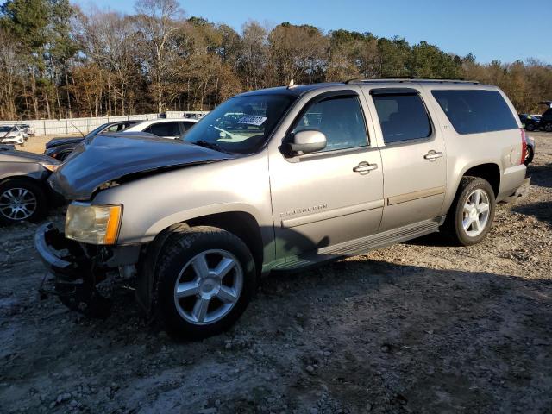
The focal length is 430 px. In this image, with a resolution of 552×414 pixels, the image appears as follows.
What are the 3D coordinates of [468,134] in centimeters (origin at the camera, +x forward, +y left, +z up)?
(472, -214, 81)

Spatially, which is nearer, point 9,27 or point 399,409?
point 399,409

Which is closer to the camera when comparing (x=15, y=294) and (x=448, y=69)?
(x=15, y=294)

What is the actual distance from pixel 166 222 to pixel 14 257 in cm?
309

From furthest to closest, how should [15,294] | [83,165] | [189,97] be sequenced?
[189,97] > [15,294] > [83,165]

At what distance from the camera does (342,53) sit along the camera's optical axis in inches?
2985

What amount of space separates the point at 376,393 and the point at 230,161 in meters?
1.82

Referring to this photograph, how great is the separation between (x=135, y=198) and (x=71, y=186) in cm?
53

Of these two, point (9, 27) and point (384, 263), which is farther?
point (9, 27)

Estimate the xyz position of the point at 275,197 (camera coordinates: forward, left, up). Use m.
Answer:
(3.28, 0.00, 0.07)

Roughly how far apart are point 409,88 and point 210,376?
3424 mm

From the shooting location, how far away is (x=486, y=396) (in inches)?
97.7

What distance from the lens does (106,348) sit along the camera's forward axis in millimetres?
2965

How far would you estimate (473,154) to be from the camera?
15.4 ft

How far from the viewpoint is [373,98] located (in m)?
4.04

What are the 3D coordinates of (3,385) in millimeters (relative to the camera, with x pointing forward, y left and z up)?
(2594, 1656, -1084)

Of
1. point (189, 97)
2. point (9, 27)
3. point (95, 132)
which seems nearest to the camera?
point (95, 132)

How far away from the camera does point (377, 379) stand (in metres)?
2.63

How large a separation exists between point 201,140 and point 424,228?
2484mm

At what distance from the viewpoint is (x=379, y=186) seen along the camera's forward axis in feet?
12.7

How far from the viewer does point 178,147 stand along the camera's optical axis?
133 inches

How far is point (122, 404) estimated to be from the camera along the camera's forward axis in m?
2.41

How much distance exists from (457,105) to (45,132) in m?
45.8
